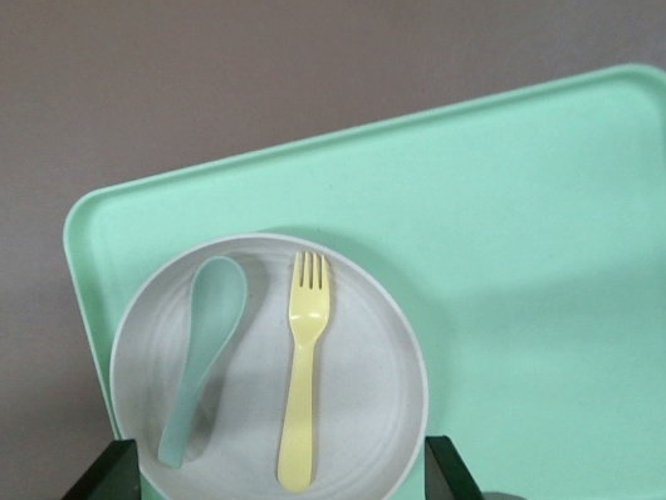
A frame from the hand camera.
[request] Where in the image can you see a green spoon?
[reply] (196,354)
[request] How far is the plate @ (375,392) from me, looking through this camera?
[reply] Approximately 30.8 cm.
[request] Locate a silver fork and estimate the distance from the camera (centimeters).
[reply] I can't find the silver fork in this picture.
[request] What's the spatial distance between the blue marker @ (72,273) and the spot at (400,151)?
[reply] I can't answer that: there isn't a blue marker in the photo.
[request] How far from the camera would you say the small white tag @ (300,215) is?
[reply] No small white tag in view, so I can't say.
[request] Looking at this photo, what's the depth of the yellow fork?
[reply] It's roughly 30.4 cm from the lens.
